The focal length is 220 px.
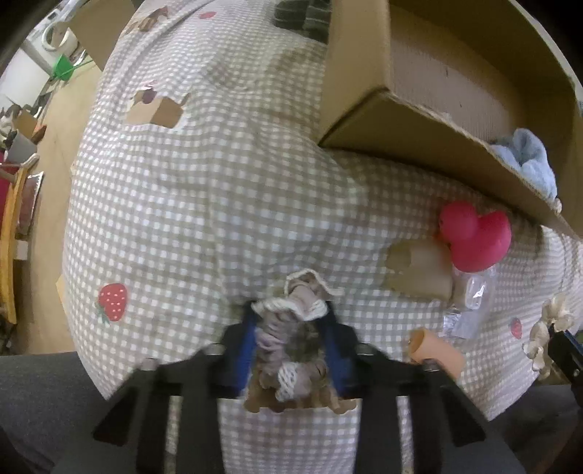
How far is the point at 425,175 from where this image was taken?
114mm

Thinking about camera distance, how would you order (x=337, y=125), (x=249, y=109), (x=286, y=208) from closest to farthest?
(x=337, y=125) → (x=286, y=208) → (x=249, y=109)

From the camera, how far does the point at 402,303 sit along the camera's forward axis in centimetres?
11.8

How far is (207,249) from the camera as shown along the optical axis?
0.375 feet

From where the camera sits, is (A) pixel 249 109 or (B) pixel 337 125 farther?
(A) pixel 249 109

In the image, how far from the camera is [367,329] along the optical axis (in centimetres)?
11.6

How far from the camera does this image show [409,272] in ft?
0.374

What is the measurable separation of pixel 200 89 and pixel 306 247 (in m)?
0.133

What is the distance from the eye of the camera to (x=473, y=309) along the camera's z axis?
0.116 meters

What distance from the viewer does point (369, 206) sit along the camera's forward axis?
4.29 inches

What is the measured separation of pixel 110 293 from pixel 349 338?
0.136 m

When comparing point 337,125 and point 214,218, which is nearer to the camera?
point 337,125

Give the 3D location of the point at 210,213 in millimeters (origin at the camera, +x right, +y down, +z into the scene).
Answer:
(-42, -19, 114)

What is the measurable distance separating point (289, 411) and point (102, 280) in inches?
5.33

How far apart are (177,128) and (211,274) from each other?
0.094 m

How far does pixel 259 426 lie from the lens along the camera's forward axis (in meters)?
0.092

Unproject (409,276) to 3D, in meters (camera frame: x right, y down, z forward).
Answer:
(0.069, 0.016, 0.114)
